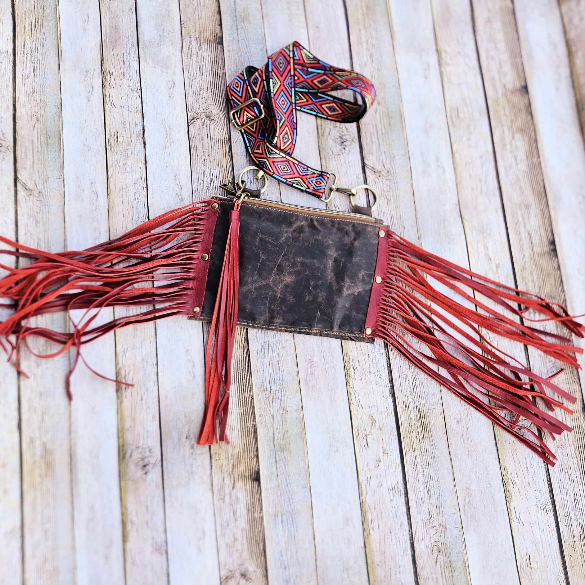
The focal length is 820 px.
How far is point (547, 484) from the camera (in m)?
1.07
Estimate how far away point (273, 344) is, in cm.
103.1
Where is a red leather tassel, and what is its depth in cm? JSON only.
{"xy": [222, 341], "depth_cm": 100.4}
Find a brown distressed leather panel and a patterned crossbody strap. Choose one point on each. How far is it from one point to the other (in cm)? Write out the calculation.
Brown distressed leather panel: pixel (299, 271), depth ≈ 104.0 cm
Patterned crossbody strap: pixel (281, 105), depth ≈ 108.8 cm
Difference across the image ≈ 22.4 cm
Depth difference = 108.8 - 104.0 = 4.8 cm
Total distance = sqrt(difference across the image^2 + depth difference^2) = sqrt(22.4^2 + 4.8^2) = 22.9 cm
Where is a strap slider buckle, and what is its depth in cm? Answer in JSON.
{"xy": [244, 106], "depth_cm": 107.4}
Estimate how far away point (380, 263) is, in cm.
106.8
